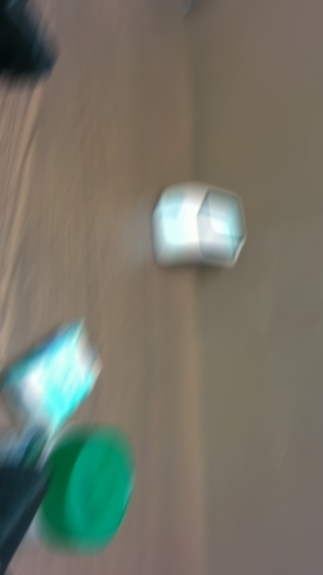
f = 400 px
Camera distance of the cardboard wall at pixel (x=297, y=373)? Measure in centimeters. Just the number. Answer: 55.1
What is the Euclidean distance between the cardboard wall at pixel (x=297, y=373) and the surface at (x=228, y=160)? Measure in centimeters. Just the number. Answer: 40.5
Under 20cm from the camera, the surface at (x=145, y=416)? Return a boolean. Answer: False
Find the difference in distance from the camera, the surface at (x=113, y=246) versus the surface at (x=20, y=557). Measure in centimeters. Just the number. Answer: 16.9
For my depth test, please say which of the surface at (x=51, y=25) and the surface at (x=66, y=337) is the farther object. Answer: surface at (x=51, y=25)
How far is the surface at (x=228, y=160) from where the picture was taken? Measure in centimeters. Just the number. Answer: 72.6
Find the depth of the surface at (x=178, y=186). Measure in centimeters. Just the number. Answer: 66.8
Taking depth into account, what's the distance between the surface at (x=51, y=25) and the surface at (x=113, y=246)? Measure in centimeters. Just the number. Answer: 24.9
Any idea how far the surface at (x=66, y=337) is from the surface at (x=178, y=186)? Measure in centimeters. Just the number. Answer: 41.2
